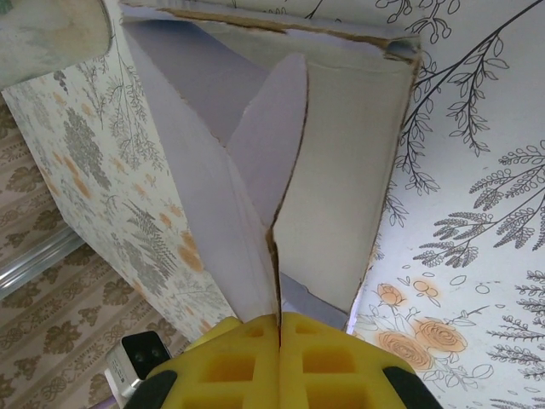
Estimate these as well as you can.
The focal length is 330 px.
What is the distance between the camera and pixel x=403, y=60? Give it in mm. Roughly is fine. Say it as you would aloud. one hundred twenty-six millimetres
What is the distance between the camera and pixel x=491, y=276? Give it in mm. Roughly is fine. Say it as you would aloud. one hundred fifty-eight millimetres
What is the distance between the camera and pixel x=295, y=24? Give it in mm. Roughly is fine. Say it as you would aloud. one hundred forty-five millimetres
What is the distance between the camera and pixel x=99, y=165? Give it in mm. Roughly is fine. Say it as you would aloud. four hundred three millimetres
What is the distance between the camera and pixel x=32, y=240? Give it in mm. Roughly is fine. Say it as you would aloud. seven hundred thirty-four millimetres
